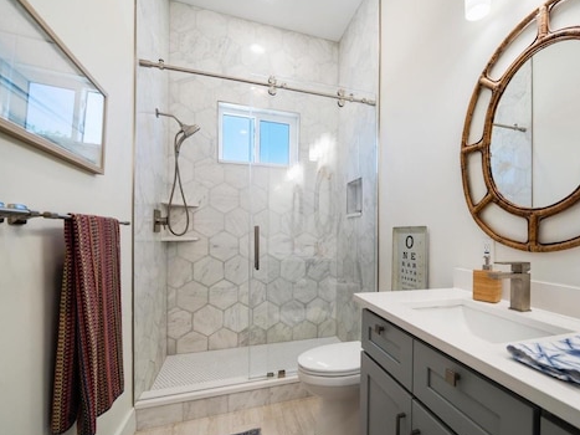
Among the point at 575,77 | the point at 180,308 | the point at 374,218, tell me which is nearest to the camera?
the point at 575,77

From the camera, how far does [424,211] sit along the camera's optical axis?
1.53m

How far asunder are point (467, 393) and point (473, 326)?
0.47 m

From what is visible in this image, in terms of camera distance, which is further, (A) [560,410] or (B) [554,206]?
(B) [554,206]

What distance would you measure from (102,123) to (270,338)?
65.3 inches

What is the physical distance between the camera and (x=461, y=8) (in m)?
1.30

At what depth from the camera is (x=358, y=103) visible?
231cm

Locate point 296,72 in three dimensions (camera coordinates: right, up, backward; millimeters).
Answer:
(93, 1342, -2793)

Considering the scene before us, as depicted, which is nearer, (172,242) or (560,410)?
(560,410)

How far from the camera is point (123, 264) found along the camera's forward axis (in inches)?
64.0

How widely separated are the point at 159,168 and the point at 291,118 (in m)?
1.05

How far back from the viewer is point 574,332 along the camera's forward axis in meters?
0.65

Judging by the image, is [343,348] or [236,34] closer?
[343,348]

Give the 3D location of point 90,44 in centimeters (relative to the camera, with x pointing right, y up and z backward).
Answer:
(-74, 65, -127)

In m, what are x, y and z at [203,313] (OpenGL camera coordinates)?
(-0.70, -0.82, -2.57)

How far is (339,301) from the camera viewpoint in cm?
236

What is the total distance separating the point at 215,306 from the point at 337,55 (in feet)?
8.63

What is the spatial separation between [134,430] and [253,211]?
1433 millimetres

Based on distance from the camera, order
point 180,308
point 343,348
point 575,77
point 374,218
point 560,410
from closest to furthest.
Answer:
point 560,410 → point 575,77 → point 343,348 → point 374,218 → point 180,308

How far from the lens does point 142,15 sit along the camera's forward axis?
1931 millimetres

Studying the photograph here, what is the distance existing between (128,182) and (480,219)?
1766 millimetres

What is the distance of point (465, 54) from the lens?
50.0 inches

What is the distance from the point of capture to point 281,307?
219cm
